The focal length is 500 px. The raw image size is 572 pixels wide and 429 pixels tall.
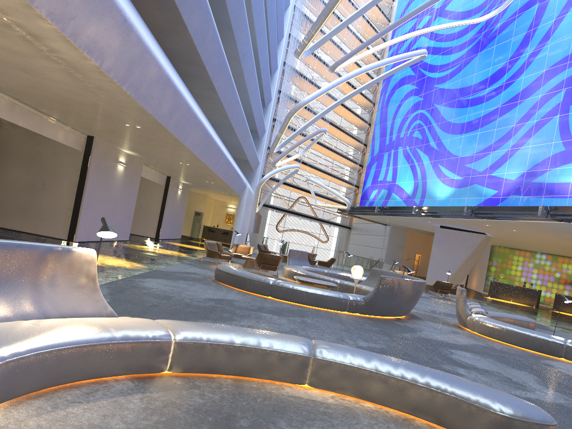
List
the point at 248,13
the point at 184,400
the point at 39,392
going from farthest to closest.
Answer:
the point at 248,13, the point at 184,400, the point at 39,392

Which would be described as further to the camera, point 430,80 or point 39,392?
point 430,80

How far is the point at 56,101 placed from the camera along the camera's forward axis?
1109 centimetres

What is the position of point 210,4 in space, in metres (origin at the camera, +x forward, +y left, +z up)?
(17.94, 2.72, 8.23)

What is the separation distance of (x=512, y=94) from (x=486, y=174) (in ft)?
14.4

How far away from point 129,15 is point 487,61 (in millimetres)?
26423

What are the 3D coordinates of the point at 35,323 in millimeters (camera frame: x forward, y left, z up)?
(3799, 1923, -704)

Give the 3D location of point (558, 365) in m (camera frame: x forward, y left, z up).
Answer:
(9.36, -5.16, -2.54)

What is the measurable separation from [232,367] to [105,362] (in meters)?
1.21

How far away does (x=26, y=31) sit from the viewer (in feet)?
21.4

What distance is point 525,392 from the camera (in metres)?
6.57

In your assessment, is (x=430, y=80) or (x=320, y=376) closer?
(x=320, y=376)

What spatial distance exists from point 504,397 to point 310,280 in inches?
358

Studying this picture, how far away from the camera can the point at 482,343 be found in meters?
10.4

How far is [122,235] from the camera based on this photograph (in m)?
20.3

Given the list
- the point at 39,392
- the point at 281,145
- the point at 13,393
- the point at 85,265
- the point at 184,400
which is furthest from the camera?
the point at 281,145

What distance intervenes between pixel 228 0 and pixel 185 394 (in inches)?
591

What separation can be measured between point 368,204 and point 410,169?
6052mm

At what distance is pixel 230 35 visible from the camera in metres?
20.5

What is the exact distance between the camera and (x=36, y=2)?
5.58m

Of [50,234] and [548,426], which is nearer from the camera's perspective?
[548,426]

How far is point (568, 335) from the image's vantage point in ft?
52.4

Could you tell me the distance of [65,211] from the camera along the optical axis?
51.9 ft
